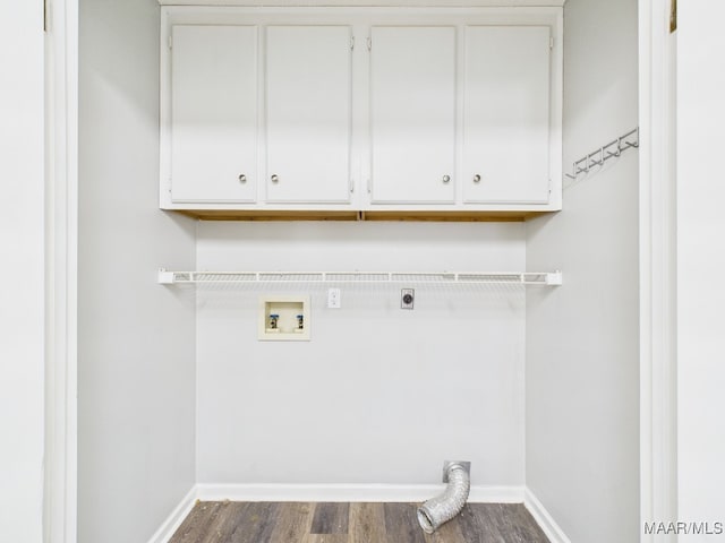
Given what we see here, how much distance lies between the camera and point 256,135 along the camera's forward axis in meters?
1.56

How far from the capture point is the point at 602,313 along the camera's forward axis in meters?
1.30

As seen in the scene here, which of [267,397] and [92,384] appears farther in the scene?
[267,397]

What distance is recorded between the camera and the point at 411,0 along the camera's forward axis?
1509 millimetres

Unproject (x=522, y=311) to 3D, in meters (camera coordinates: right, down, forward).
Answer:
(0.88, 0.22, 1.90)

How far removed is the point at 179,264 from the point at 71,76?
122 centimetres

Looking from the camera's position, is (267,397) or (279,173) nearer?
(279,173)

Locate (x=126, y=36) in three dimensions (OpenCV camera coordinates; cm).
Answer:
(-91, -90, 132)

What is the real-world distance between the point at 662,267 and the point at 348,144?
4.18 feet

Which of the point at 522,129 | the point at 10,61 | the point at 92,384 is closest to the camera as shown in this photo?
the point at 10,61

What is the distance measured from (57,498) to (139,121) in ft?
4.43

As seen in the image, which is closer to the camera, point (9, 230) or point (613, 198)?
point (9, 230)

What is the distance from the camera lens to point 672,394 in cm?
58

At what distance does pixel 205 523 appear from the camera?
5.62ft

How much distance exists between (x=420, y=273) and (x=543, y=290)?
0.63 meters

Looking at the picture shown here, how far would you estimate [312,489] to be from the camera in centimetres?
188

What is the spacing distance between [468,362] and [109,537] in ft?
5.56

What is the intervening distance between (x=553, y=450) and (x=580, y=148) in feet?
4.52

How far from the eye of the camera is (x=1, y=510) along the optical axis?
1.81ft

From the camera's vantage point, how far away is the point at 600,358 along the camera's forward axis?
131 centimetres

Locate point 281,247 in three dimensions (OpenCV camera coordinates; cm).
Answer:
(-45, -13, 190)

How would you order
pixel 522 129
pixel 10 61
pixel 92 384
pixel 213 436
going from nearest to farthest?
pixel 10 61, pixel 92 384, pixel 522 129, pixel 213 436

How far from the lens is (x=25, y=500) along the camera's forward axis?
1.84 feet
